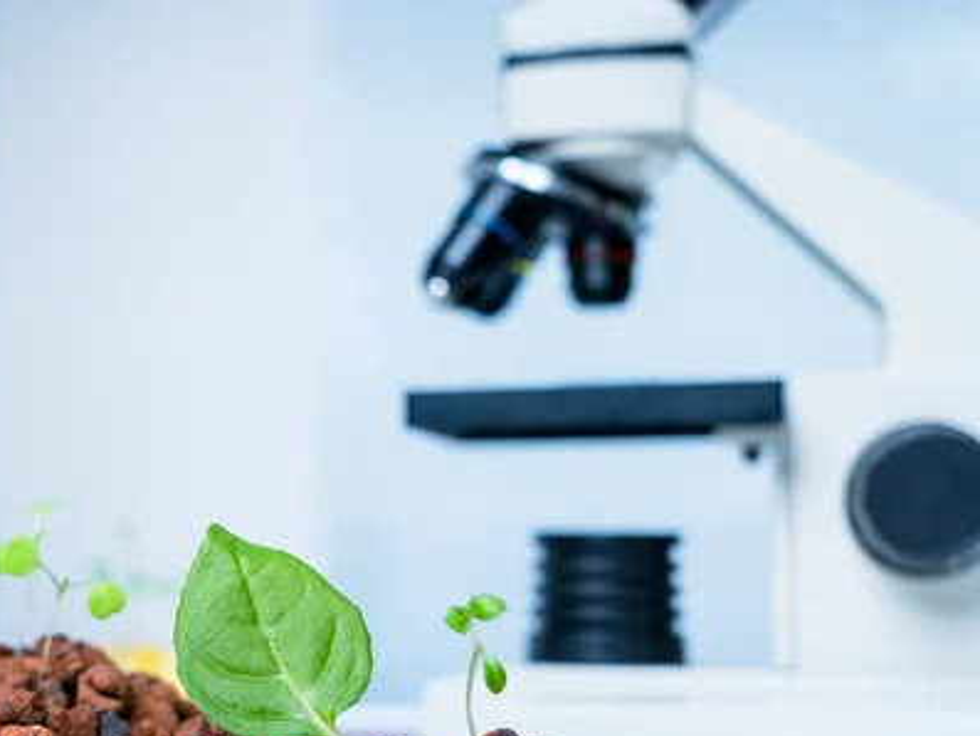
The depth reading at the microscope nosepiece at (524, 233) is 0.76 m.
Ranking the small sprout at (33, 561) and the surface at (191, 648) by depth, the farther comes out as the small sprout at (33, 561).
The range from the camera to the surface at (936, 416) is 0.71 m.
